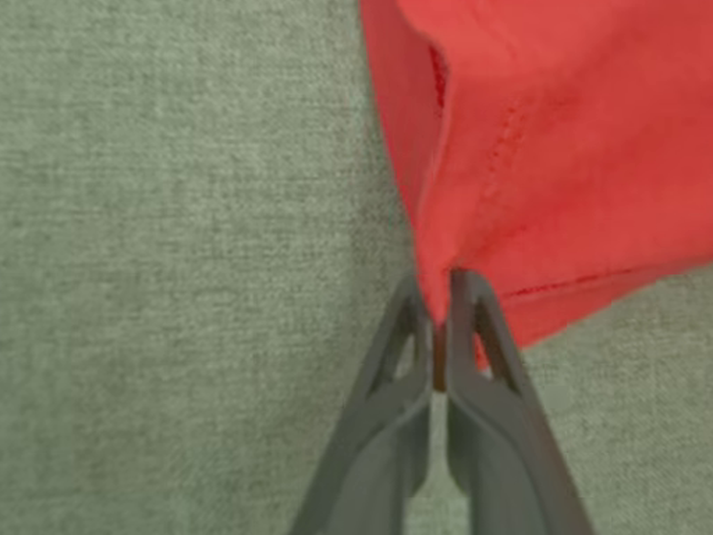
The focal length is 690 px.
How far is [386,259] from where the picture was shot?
4.36 inches

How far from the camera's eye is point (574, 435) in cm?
11.8

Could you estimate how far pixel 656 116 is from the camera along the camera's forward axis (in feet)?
0.40

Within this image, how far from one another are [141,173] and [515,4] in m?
0.07

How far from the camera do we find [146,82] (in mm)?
106

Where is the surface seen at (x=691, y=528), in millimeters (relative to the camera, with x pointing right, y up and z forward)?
(62, -49, 124)

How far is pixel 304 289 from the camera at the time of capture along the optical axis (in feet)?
0.35

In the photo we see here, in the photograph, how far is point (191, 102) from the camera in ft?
0.35

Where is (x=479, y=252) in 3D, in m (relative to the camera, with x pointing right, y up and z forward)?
(0.020, 0.002, 0.109)

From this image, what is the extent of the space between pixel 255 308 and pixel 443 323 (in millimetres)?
30

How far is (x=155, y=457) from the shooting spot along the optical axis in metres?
0.10

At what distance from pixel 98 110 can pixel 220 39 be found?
0.02 metres

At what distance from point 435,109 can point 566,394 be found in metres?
0.05

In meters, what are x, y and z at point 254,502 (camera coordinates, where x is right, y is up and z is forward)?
(-0.015, -0.034, 0.105)

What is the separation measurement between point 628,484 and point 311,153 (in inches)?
3.19

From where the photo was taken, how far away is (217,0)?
0.11 m

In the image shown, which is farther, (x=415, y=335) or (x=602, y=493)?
(x=602, y=493)

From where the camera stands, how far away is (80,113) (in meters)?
0.10

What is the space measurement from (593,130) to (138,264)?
0.258 feet
